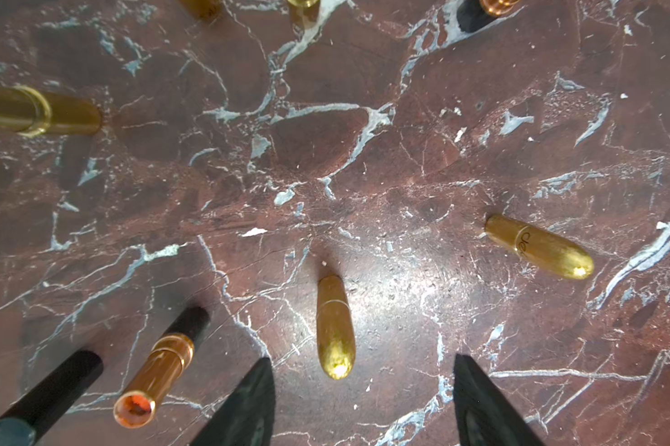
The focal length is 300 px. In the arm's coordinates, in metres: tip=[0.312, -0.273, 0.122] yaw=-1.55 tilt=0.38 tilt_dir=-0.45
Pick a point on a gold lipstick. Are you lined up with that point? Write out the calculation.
Gold lipstick: pixel (335, 324)
Where the gripper would land: (335, 255)
Gap right in the image ~ -0.004 m
Gap up in the image ~ -0.016 m
Image right, in the arm's axes = (cos(yaw), sin(yaw)) = (cos(-1.55), sin(-1.55)) = (0.021, -1.000)
Image up, in the arm's axes = (-sin(yaw), cos(yaw)) = (1.000, 0.021)
Move = gap right * image right + gap up * image up = -0.004 * (0.021, -1.000) + (-0.016) * (1.000, 0.021) = (-0.016, 0.004) m
Goal = tip + move = (0.312, -0.273) + (-0.016, 0.004) = (0.296, -0.269) m
Distance to move = sqrt((-0.016)**2 + 0.004**2) = 0.016 m
Lined up (within 0.02 m)? 0.016 < 0.02, so yes
